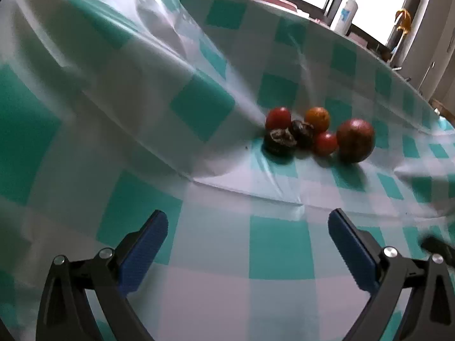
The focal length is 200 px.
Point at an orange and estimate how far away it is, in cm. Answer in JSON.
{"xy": [317, 116], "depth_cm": 26.5}
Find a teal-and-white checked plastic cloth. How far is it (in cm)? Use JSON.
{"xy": [135, 91], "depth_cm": 11.0}
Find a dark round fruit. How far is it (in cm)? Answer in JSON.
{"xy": [356, 133], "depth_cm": 24.2}
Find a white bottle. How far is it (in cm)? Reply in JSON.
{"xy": [345, 14], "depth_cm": 69.8}
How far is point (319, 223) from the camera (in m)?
0.176
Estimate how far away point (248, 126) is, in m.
0.224
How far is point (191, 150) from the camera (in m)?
0.166
